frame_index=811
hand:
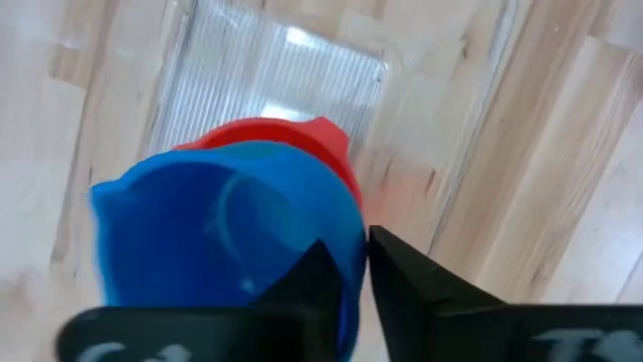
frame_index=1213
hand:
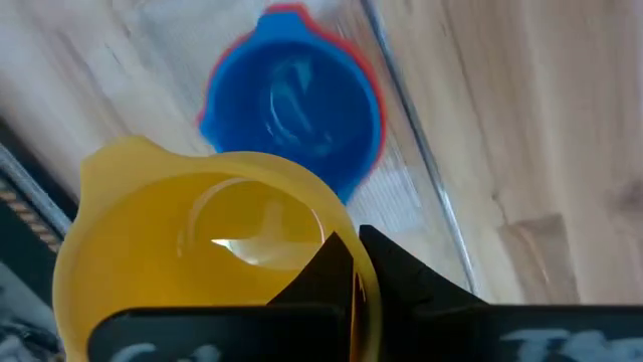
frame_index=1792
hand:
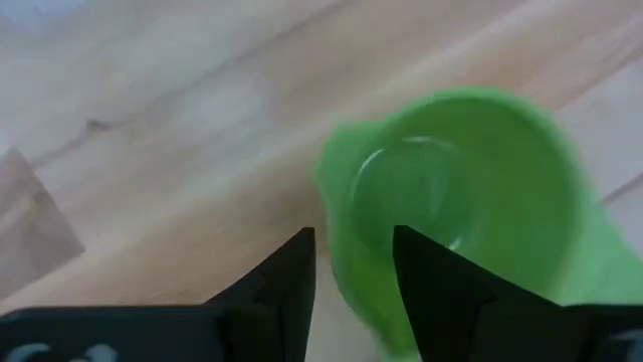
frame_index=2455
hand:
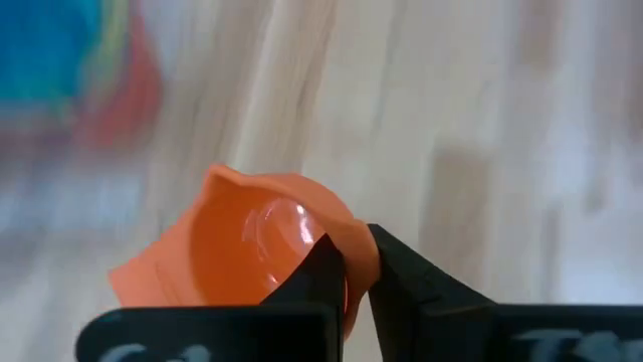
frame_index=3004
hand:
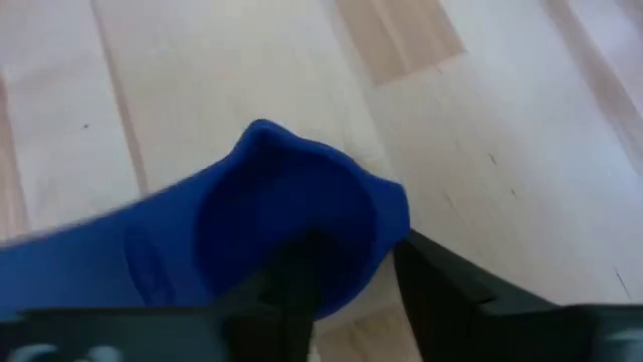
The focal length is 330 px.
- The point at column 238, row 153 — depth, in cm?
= 9.8
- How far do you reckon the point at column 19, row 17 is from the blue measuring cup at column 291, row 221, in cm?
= 13.7
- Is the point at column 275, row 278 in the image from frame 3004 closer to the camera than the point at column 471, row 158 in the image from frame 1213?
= yes
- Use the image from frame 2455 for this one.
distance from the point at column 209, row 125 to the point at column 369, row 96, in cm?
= 10.9
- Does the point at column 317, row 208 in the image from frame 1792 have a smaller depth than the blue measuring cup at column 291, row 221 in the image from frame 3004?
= no
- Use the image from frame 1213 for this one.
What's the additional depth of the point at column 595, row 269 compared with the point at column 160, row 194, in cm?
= 11.7
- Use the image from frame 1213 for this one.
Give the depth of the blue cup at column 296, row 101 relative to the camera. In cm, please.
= 17.0
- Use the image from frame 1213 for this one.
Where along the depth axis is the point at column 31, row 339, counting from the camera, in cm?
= 211.6
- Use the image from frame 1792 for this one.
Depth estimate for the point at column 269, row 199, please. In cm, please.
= 11.8
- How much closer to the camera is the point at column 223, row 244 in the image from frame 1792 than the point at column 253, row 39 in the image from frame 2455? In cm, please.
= 10.5
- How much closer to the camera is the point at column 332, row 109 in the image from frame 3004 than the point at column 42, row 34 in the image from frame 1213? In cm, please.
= 10.4
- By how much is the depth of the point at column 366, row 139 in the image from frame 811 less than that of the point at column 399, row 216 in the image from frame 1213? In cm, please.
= 3.5
